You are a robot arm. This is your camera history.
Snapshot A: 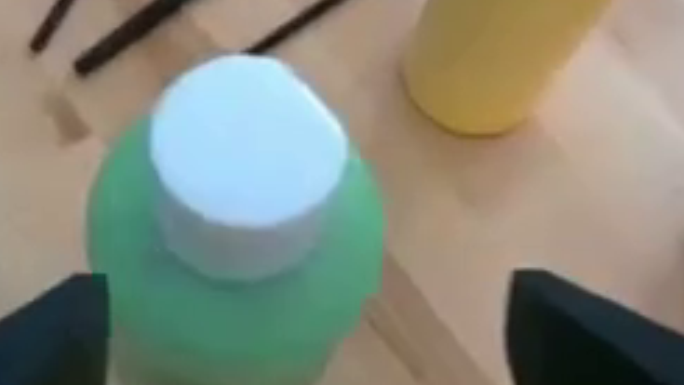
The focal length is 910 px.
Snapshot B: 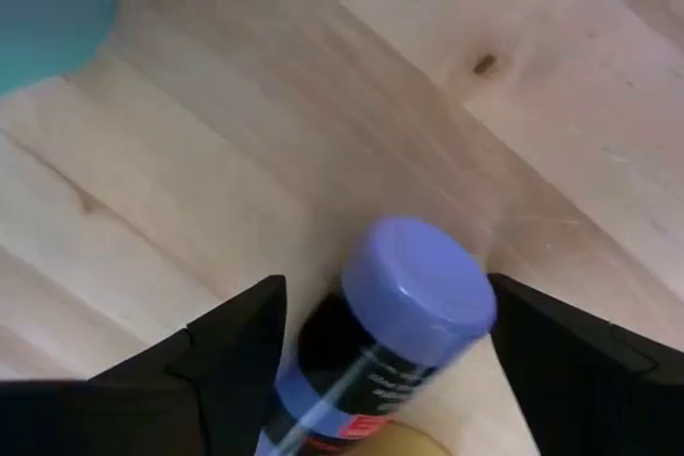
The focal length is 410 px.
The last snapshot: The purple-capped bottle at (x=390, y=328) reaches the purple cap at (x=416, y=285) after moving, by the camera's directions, 0.5 cm right, 0.9 cm up and 0.1 cm back.
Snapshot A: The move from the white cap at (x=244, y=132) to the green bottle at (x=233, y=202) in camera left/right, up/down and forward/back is 0.1 cm left, 0.9 cm down and 0.4 cm back.
